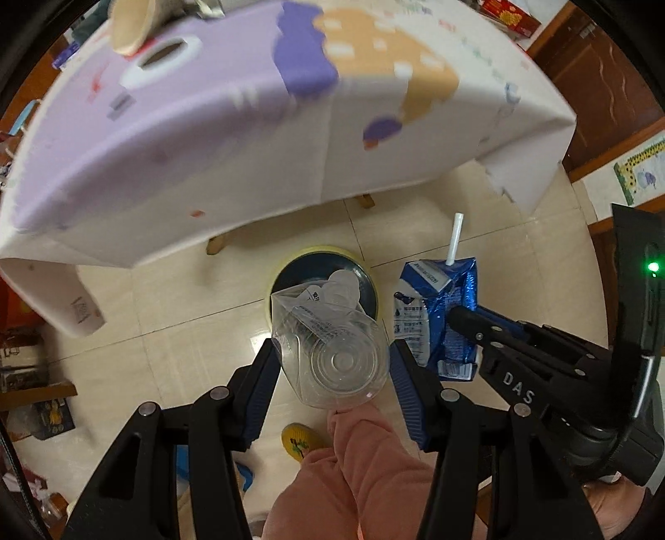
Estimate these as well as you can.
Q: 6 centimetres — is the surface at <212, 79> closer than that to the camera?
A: no
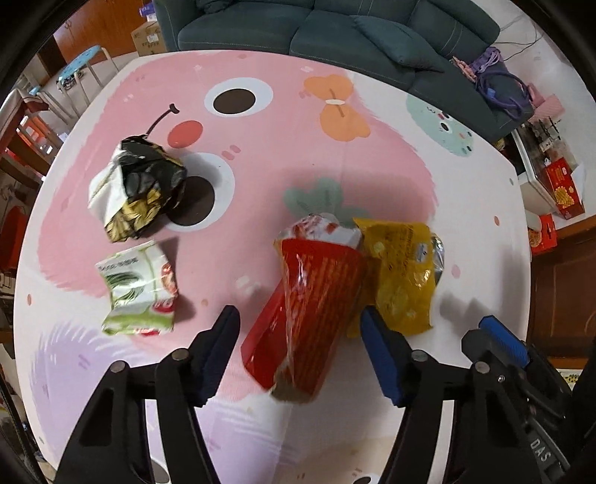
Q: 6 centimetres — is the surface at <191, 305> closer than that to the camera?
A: no
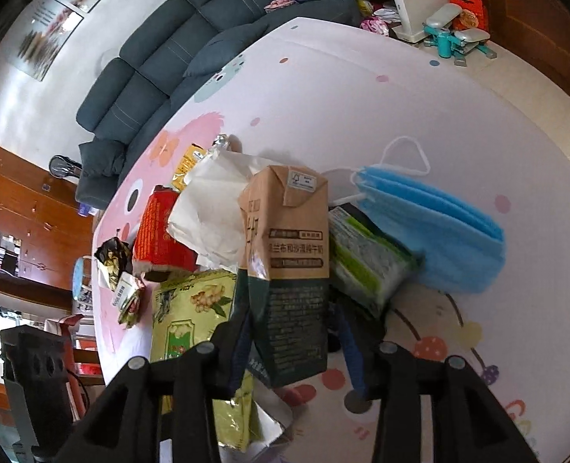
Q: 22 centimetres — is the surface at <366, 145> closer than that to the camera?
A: yes
